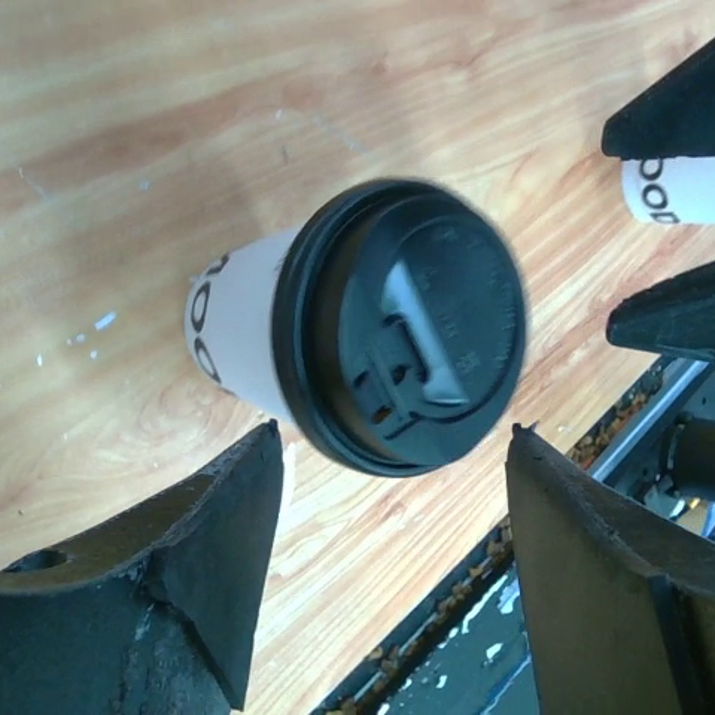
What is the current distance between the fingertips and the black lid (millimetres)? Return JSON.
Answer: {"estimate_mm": 46}
